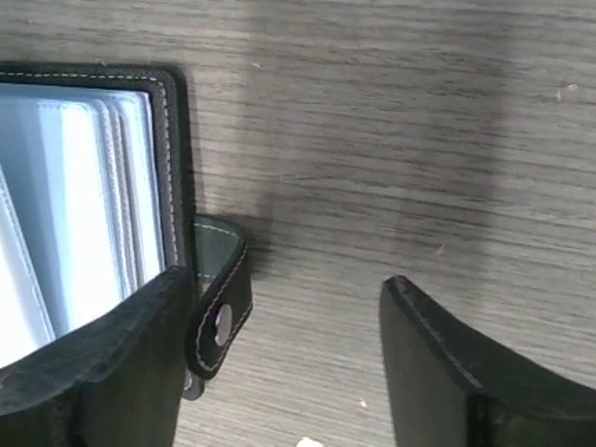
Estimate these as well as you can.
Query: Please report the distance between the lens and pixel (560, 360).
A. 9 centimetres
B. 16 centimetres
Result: B. 16 centimetres
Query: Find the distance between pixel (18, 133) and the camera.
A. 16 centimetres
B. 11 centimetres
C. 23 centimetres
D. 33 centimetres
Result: A. 16 centimetres
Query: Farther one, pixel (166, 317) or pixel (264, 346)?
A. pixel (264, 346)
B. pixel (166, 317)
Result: A. pixel (264, 346)
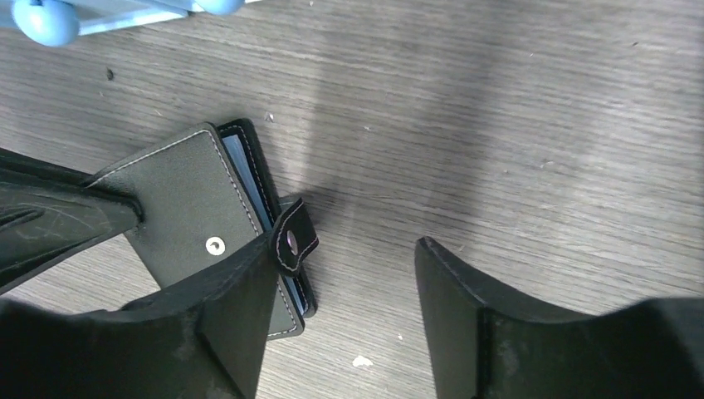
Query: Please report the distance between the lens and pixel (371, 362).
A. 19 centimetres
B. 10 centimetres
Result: A. 19 centimetres
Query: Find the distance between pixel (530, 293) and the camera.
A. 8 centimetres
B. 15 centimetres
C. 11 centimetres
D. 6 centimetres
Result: B. 15 centimetres
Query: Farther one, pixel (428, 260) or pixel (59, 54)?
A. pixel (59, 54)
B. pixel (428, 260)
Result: A. pixel (59, 54)
